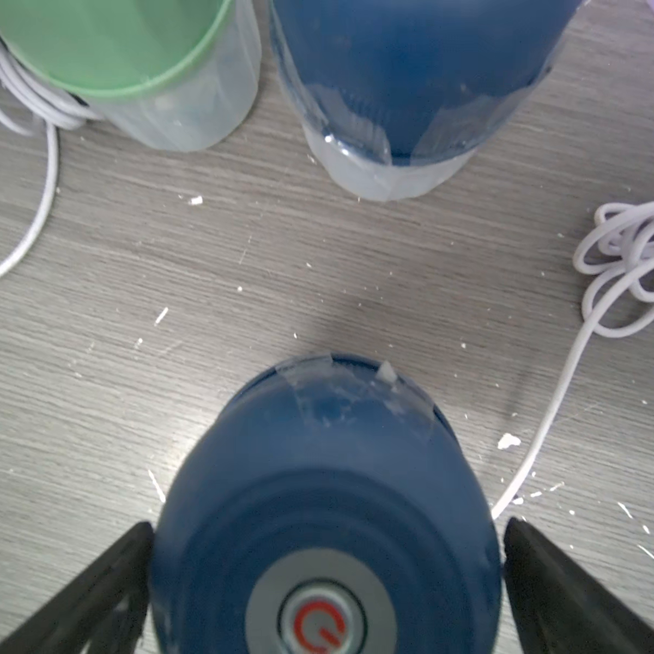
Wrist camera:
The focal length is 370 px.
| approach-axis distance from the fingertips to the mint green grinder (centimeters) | 7.6 |
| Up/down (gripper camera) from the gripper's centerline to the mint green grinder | up |
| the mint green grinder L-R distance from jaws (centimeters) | left by 5.7 |
